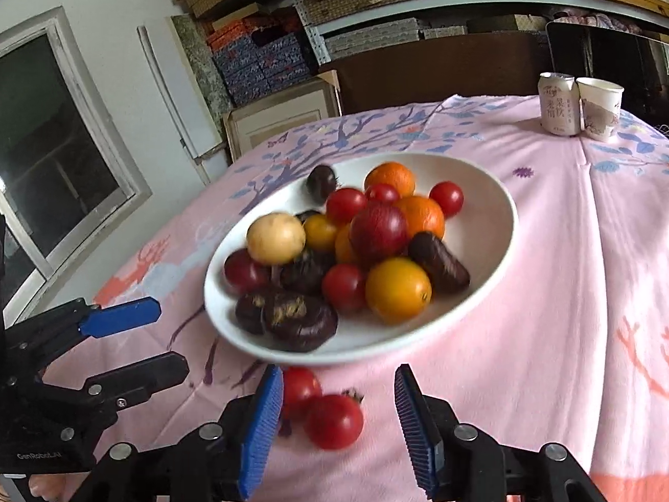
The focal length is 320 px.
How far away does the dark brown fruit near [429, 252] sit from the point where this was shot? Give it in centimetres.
Maybe 17.5 centimetres.
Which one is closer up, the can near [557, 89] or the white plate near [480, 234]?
The white plate is the nearer one.
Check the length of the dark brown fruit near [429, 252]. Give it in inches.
I'd guess 1.7 inches.
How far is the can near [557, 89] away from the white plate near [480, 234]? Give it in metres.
Best guess: 0.308 metres.
